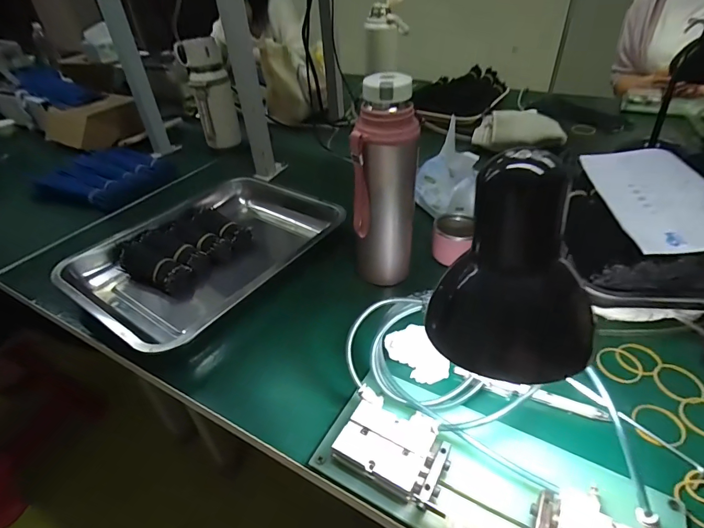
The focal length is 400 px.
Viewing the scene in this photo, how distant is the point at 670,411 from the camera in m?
0.390

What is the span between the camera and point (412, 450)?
342 millimetres

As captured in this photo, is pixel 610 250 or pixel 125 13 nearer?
pixel 610 250

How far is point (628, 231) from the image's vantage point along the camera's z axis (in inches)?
17.75

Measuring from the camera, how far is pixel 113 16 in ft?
2.708

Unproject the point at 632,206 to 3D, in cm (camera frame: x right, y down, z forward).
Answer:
(33.4, -6.8, 47.9)

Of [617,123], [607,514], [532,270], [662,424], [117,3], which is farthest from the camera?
[617,123]

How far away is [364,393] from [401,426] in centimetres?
4.6

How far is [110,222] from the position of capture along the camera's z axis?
0.723 m

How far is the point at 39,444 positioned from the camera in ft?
3.410

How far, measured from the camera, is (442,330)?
27.4 cm

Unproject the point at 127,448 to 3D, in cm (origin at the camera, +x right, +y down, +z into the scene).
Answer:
(-65.1, 53.7, 117.0)

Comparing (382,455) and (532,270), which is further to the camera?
(382,455)

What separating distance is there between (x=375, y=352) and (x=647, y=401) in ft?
0.896

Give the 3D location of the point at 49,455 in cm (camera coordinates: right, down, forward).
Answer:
(-79.4, 50.2, 105.8)

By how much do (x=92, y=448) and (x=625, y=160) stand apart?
1.383 m

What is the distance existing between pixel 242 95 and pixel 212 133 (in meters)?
0.234

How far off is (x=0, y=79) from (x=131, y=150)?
3.809 feet

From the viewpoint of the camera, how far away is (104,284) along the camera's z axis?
57.2 cm

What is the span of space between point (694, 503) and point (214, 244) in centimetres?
59.4

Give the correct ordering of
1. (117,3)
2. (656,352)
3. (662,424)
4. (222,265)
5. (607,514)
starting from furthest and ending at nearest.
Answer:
(117,3) → (222,265) → (656,352) → (662,424) → (607,514)

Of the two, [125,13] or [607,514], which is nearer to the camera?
[607,514]

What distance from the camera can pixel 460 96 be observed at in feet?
3.888
